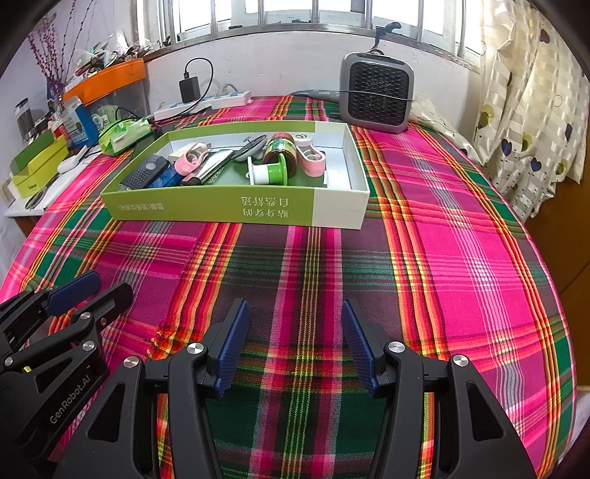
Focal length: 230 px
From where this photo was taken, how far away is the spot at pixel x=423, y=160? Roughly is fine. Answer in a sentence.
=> From the viewpoint of this photo, the spot at pixel x=423, y=160 is 10 in away.
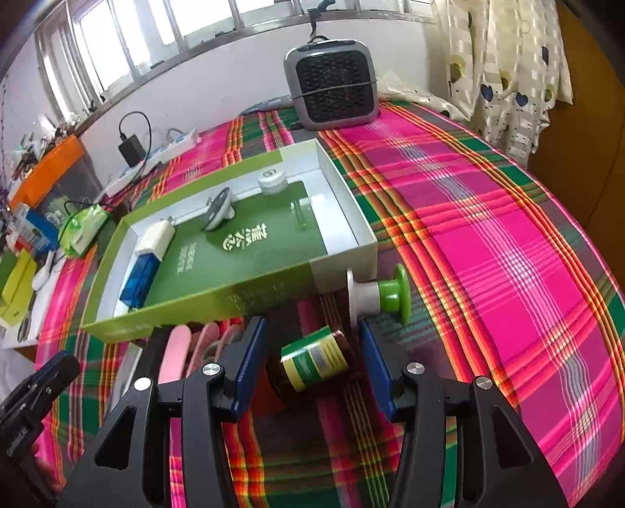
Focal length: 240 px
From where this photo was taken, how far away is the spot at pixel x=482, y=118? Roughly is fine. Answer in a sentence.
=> From the viewpoint of this photo, the spot at pixel x=482, y=118 is 16 in away.
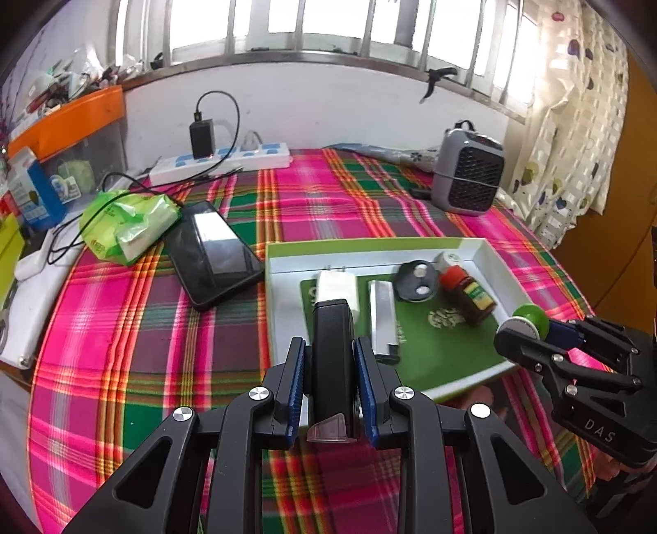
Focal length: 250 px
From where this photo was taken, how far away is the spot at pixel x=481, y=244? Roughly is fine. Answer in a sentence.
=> From the viewpoint of this photo, the spot at pixel x=481, y=244 is 10 in away.
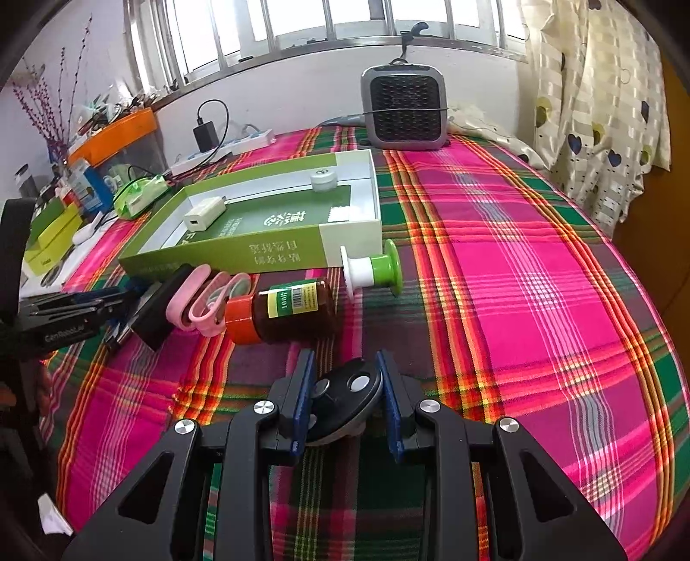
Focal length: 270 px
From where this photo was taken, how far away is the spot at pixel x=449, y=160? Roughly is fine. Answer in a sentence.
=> From the viewpoint of this photo, the spot at pixel x=449, y=160 is 12 in away.
